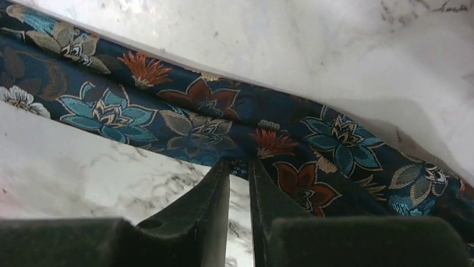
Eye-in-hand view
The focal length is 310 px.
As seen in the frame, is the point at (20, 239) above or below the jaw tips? Below.
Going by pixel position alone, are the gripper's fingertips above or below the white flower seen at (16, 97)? Below.
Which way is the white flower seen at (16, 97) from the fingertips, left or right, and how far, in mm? Left by 103 mm.
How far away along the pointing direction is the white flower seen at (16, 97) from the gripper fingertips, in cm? 2.0 cm.
